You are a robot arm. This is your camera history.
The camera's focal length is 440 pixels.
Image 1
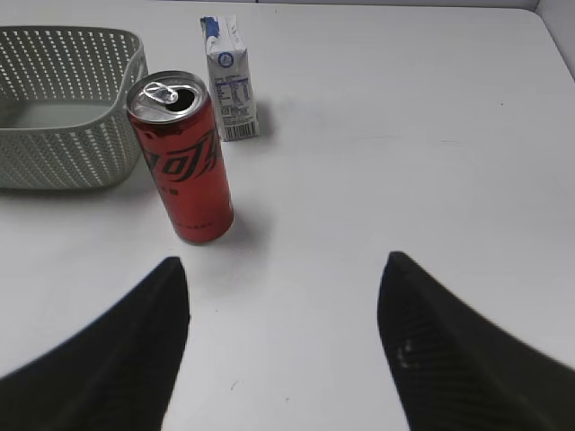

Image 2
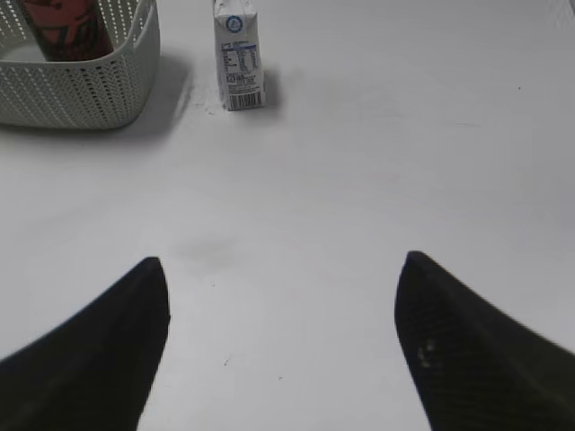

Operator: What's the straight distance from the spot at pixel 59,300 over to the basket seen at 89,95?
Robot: Roughly 169 millimetres.
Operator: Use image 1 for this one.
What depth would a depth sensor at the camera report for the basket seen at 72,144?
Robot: Roughly 358 millimetres.
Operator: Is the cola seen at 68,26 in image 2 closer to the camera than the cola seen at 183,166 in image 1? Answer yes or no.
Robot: No.
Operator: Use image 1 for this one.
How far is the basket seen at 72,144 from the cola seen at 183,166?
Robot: Roughly 115 millimetres.
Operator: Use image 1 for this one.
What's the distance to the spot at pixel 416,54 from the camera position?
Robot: Roughly 549 millimetres.
